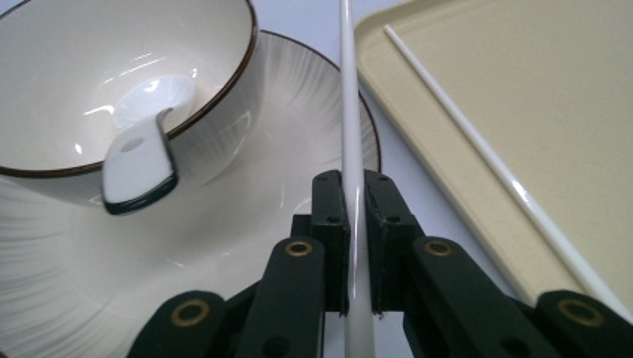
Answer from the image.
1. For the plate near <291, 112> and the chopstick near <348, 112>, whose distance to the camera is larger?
The plate.
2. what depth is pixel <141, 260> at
About 14.9cm.
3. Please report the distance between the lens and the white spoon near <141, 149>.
About 8.1cm.
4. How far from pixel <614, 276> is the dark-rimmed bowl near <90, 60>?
About 25.4cm.
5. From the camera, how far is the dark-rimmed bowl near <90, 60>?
About 15.3cm.
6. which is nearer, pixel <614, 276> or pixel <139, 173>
Pixel <139, 173>.
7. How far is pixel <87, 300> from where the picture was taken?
About 13.9cm.
